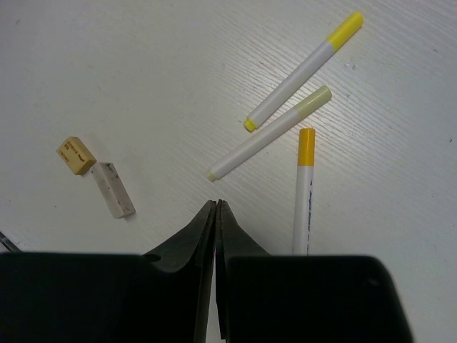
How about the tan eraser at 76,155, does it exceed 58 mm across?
no
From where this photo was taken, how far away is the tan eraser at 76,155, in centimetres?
26.8
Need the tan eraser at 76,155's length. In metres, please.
0.036
